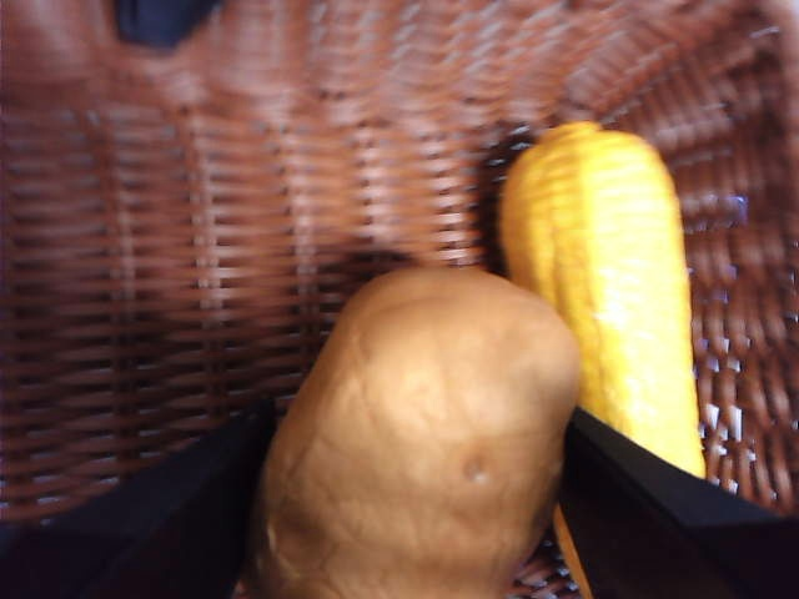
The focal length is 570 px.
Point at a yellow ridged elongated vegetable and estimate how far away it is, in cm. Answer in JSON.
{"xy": [606, 287], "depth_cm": 15.4}
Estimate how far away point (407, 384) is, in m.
0.091
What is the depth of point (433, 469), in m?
0.089
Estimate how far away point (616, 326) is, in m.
0.154
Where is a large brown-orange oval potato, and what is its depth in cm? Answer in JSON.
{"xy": [418, 437], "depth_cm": 8.9}
